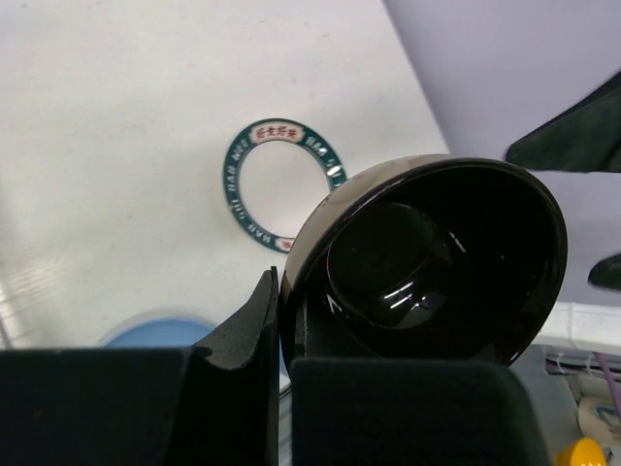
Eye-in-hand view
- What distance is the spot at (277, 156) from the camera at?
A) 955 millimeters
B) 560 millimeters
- B) 560 millimeters
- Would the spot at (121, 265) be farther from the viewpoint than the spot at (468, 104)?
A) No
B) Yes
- A) No
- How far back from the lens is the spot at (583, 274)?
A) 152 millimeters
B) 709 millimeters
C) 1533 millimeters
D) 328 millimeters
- B) 709 millimeters
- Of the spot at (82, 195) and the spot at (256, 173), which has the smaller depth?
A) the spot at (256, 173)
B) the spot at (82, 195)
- B) the spot at (82, 195)
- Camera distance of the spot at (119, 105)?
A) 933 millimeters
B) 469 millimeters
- B) 469 millimeters
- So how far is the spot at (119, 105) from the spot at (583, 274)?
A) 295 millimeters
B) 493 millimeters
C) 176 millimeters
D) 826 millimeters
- D) 826 millimeters
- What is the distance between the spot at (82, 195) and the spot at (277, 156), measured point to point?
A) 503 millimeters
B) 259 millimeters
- B) 259 millimeters
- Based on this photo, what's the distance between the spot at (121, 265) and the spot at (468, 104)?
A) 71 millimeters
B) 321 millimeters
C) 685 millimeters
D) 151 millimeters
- C) 685 millimeters
